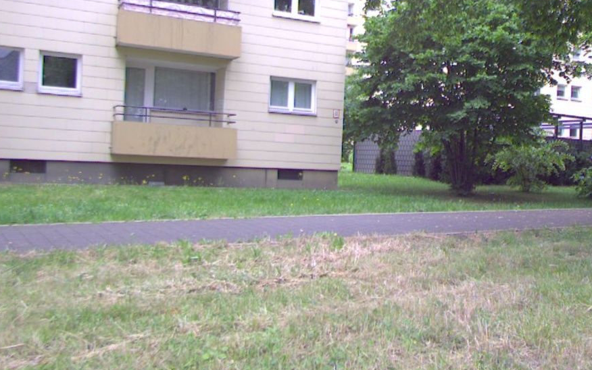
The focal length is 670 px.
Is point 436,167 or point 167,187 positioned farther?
point 436,167

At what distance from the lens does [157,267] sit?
21.4 feet

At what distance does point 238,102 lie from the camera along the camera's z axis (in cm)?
1888

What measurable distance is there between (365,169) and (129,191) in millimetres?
14431

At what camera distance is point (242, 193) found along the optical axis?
16274mm

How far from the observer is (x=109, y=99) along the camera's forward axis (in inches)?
694

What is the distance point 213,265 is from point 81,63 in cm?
1212

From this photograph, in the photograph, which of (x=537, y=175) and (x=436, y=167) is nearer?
(x=537, y=175)

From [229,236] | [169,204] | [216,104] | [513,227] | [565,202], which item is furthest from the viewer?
[216,104]

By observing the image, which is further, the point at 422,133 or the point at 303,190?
the point at 422,133

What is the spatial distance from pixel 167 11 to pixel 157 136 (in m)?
3.08

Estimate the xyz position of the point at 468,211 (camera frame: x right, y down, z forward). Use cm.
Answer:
(349, 52, 1321)

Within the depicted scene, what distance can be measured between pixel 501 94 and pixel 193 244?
41.7 ft

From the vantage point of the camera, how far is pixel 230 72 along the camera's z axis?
18.7m

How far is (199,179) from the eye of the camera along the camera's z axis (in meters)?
18.6

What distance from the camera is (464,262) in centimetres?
677

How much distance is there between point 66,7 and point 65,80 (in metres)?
3.41

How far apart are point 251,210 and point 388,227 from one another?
284 cm

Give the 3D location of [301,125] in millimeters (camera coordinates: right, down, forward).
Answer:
(176, -1650, 19558)

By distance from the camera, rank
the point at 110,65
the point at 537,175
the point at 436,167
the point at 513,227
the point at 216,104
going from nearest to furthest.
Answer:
the point at 513,227 → the point at 110,65 → the point at 216,104 → the point at 537,175 → the point at 436,167

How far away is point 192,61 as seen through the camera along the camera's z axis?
1831 cm

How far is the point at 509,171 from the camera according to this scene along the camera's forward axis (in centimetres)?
2454

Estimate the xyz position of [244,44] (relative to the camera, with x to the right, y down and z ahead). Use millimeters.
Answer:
(-1399, -3745, 18830)
